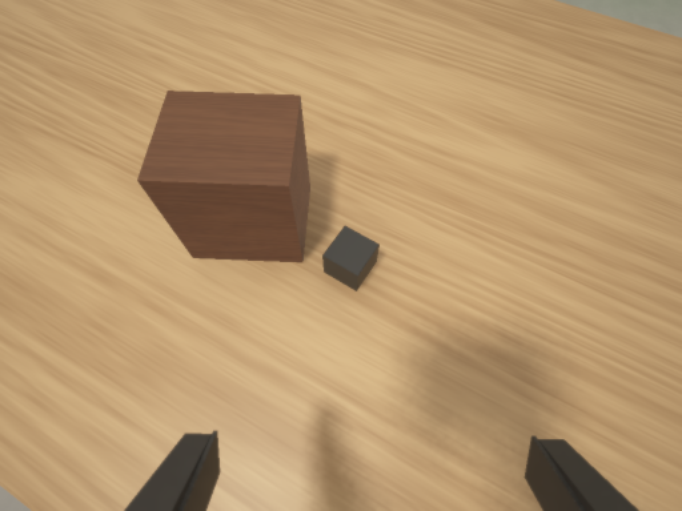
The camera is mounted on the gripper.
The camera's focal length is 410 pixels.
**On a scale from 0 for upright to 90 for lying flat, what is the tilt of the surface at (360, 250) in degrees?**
90°

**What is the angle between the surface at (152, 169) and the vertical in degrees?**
90°

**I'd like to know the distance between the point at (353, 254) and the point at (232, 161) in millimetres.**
79 millimetres

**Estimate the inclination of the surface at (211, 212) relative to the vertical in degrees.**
0°

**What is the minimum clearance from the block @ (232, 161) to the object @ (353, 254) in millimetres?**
14 millimetres

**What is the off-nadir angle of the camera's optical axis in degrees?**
27°

